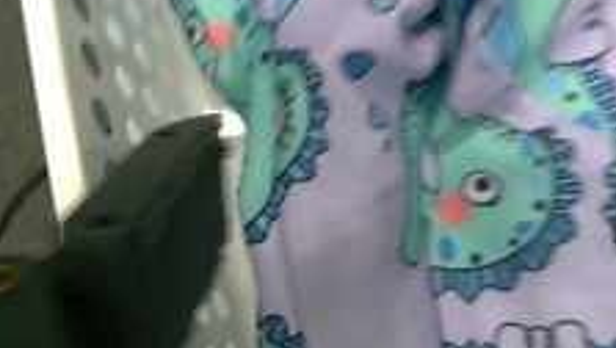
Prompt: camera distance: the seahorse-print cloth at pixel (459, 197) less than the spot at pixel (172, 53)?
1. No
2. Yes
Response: 2

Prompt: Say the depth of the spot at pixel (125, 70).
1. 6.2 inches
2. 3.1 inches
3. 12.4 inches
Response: 1

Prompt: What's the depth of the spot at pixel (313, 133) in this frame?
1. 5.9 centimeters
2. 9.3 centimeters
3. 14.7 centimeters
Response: 3

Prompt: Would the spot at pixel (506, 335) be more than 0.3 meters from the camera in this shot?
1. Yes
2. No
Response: 2

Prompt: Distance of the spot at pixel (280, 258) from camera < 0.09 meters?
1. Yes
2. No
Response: 2

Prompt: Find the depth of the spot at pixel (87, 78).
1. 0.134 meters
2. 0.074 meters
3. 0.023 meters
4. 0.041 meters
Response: 1

